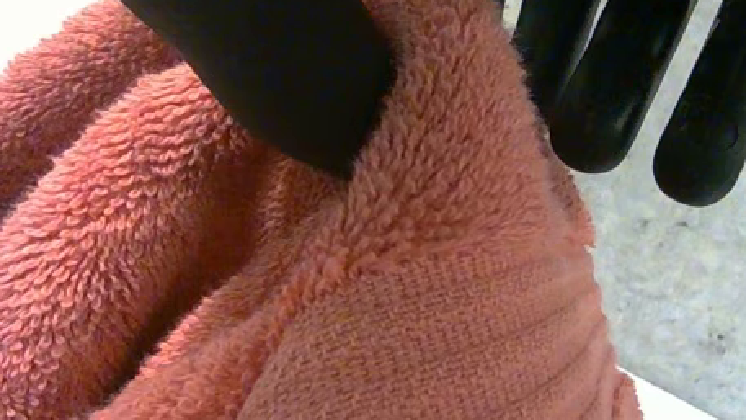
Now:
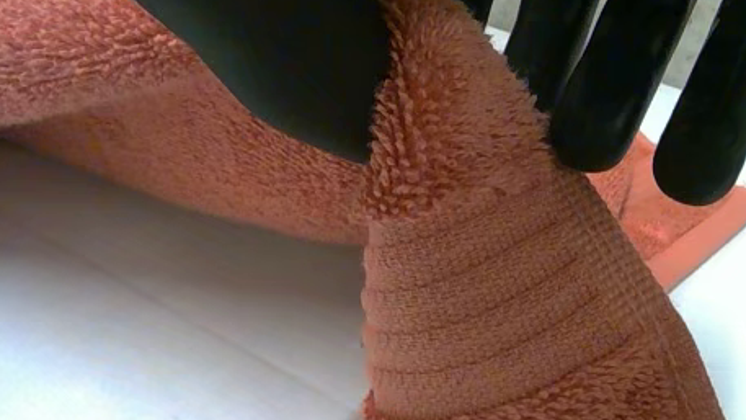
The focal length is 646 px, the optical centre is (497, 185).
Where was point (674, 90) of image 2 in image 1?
[704, 417]
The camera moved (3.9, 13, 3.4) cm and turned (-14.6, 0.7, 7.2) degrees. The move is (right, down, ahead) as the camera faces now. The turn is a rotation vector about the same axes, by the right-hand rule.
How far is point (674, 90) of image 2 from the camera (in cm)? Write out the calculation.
Match in image 1: (704, 417)
Lens distortion: small
With the camera's turn undone = (704, 417) rotated by (14.6, -0.7, -7.2) degrees = (701, 218)
Parallax in y = 218 - 90 = 128 px
Pixels from centre = 218 - 185 = 33 px
Depth = (focal length * move down - pixels from centre * move ahead) / parallax = (646 * 13 - 33 * 3.4) / 128 = (8398 - 112.2) / 128 = 8285.8 / 128 = 64.7 cm
